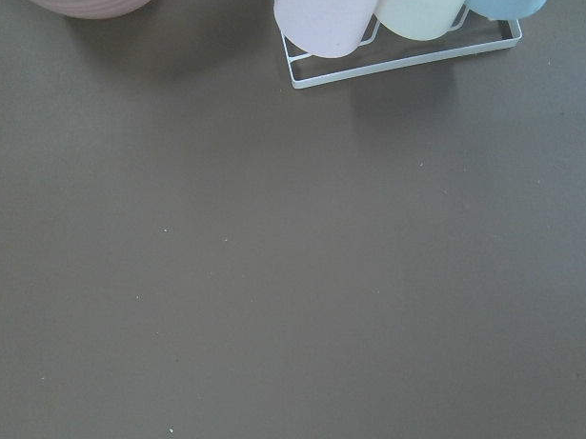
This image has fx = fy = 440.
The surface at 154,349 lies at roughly 16 inches from the camera.
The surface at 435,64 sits 17 inches from the camera.
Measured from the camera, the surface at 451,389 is 15 inches away.
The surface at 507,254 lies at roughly 16 inches from the camera.
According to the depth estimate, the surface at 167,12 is 18 inches from the camera.
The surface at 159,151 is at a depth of 17 inches.
